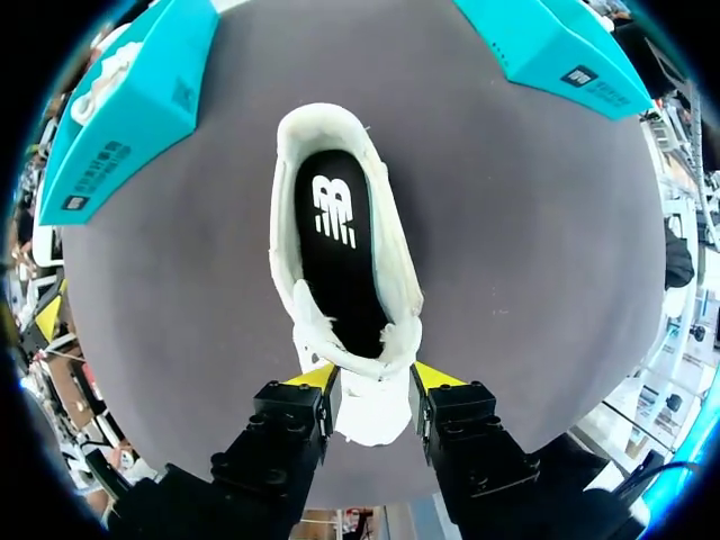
Length of the straight line joining the tongue at pixel column 374, row 411 and the shoe at pixel column 295, row 169? -> 0.189 metres
Length of the straight line joining the spot at column 449, row 138 and the spot at column 243, row 268? -> 0.252 metres
Length of the straight line joining the spot at column 507, row 129 and the spot at column 513, row 412? -> 0.387 metres
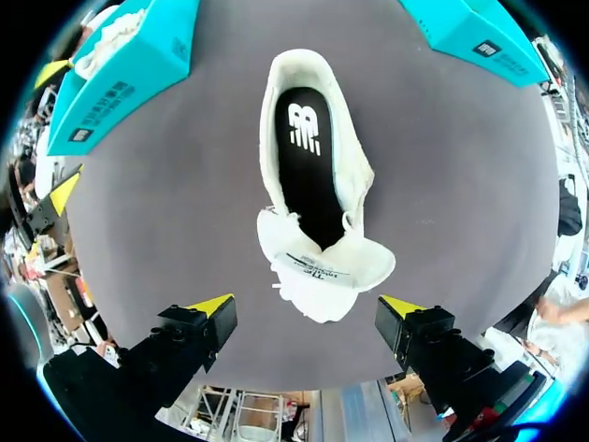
Length of the straight line joining the black insole at pixel column 308, row 164 and the spot at column 272, row 338? -> 0.275 metres
Length of the straight line joining the spot at column 448, row 241 and the spot at column 320, row 149? -> 0.242 metres
Length of the straight line joining the spot at column 221, row 222 and the spot at column 175, row 249? -> 0.099 metres
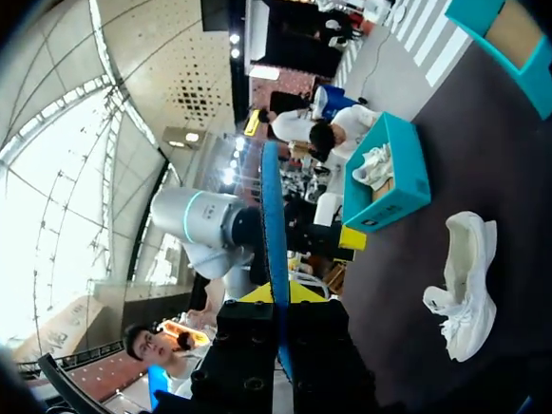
Length of the straight line joining the insole at pixel column 272, row 213 and the spot at column 337, row 99? -> 3.376 metres
Length of the straight line joining the spot at column 316, row 144 and the spot at column 245, row 59? -> 5.918 metres
Length of the straight line joining the spot at column 417, row 115 and the spot at column 326, row 215? -> 1.262 metres
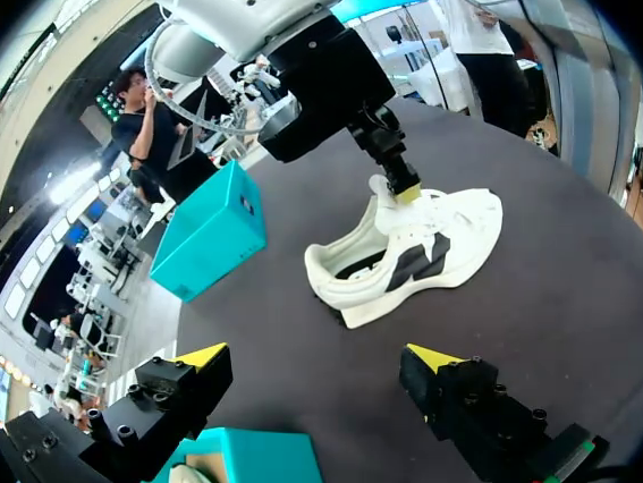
Length of the straight line joining the spot at column 309, row 353 and the shoe at pixel column 411, row 257? -> 0.198 metres
Length of the straight line joining the spot at column 123, row 308 and the spot at column 234, row 345? -> 4.596 metres
Length of the straight line joining the spot at column 417, row 85 and the spot at column 140, row 208? -> 5.923 metres
